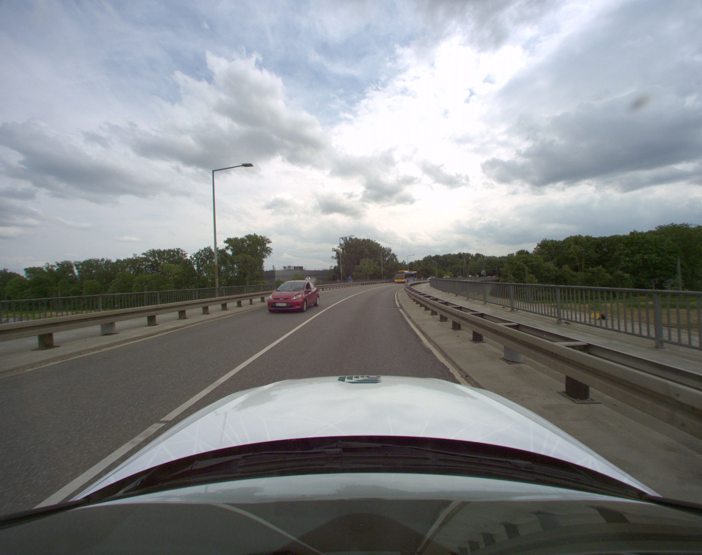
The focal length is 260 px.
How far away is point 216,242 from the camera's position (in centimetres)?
1665

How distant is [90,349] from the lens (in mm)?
5580

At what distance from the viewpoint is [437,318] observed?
8592 millimetres

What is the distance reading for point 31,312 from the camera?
7454 millimetres

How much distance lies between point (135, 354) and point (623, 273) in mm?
112636

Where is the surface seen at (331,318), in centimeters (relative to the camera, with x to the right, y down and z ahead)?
(-89, 155, 973)

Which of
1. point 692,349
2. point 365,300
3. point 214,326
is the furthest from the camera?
point 365,300

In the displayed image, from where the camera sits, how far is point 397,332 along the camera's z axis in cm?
714

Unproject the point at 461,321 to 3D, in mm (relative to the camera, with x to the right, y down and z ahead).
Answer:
(2366, 1001, 5901)

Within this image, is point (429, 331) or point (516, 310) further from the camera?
point (516, 310)

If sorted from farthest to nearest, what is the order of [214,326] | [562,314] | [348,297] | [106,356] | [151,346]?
[348,297] → [214,326] → [562,314] → [151,346] → [106,356]

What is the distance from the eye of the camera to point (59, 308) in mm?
8148

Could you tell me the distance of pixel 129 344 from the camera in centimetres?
600

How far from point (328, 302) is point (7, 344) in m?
11.7

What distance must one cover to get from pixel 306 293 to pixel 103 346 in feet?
24.4

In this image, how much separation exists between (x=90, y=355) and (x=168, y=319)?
4.69 meters

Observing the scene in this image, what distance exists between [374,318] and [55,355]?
7.96 meters

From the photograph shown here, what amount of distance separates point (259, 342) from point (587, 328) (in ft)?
24.8

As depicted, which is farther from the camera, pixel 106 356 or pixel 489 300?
pixel 489 300

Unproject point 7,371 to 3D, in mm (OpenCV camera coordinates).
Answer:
(-5670, 1528, 4270)

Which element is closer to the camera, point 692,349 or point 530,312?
point 692,349

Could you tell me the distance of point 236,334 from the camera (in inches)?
281

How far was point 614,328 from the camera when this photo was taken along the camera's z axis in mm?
5453
